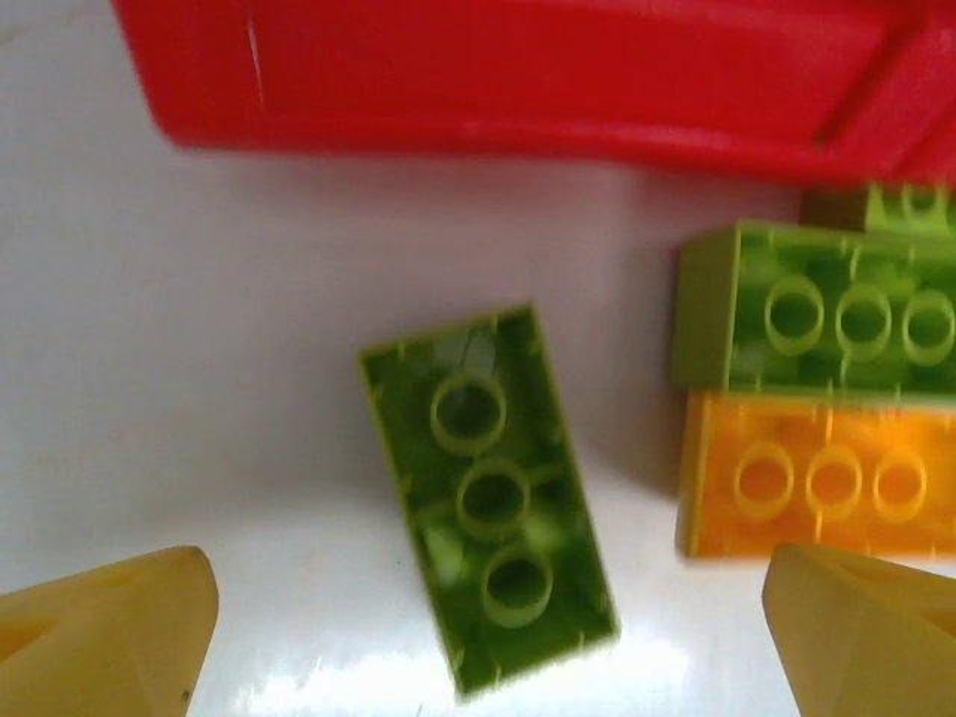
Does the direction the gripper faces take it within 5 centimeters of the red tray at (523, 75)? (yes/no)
no
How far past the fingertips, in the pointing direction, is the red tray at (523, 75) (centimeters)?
approx. 2.4 centimeters
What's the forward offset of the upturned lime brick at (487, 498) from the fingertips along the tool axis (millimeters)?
approx. 16 millimeters
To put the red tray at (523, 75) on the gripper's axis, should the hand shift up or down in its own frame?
up
